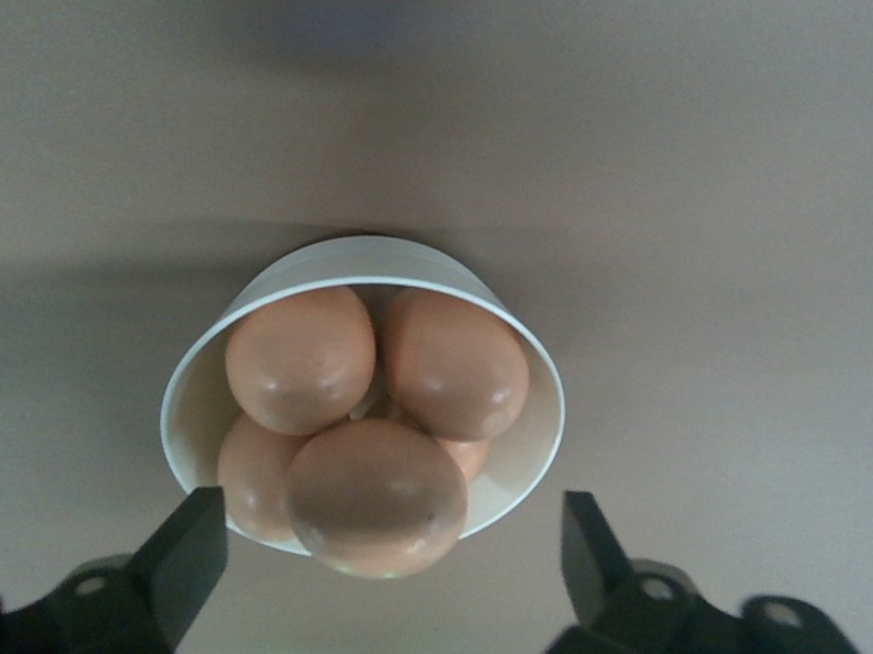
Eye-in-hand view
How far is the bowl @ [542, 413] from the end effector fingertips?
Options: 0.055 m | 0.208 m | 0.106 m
0.055 m
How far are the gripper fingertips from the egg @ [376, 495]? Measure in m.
0.018 m.
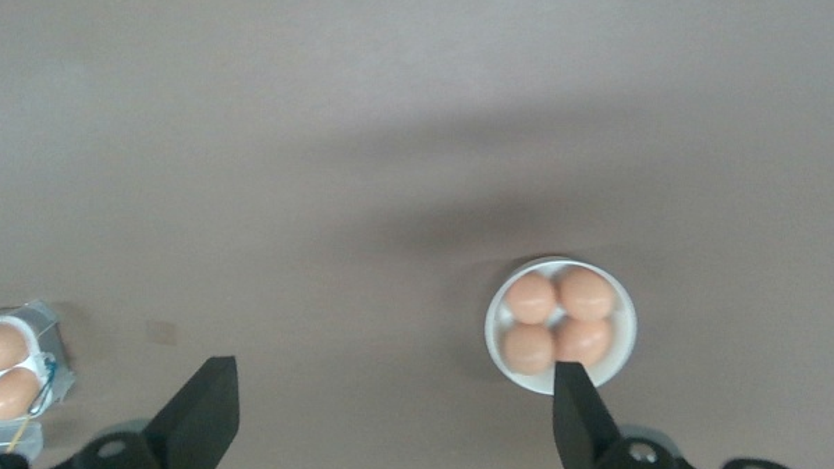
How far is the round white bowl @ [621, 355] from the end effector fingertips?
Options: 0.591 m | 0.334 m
0.334 m
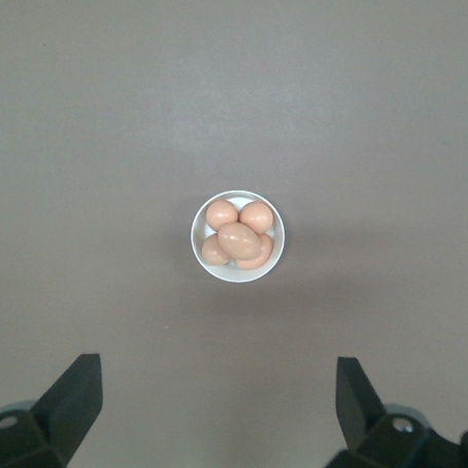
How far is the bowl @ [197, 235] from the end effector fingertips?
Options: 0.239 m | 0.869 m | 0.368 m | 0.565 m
0.368 m
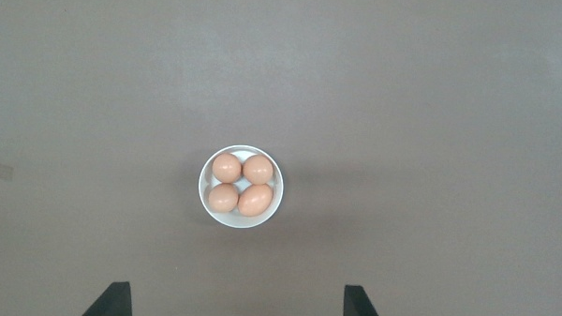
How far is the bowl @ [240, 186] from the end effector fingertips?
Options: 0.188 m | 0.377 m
0.377 m
